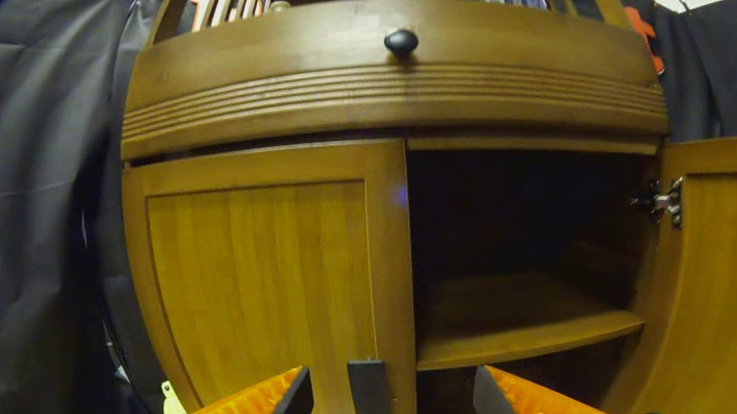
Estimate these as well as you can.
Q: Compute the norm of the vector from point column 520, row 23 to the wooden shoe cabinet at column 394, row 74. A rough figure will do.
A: 13 centimetres.
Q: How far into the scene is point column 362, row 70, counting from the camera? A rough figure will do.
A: 23 centimetres.
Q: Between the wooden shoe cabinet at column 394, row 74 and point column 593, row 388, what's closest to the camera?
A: The wooden shoe cabinet at column 394, row 74.
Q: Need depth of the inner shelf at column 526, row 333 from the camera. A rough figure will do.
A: 27 centimetres.
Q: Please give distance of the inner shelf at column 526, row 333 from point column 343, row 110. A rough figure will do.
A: 29 centimetres.
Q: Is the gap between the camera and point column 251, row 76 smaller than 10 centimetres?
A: No.
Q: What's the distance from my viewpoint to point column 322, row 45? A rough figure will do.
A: 23 centimetres.
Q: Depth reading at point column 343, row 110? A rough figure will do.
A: 23 centimetres.
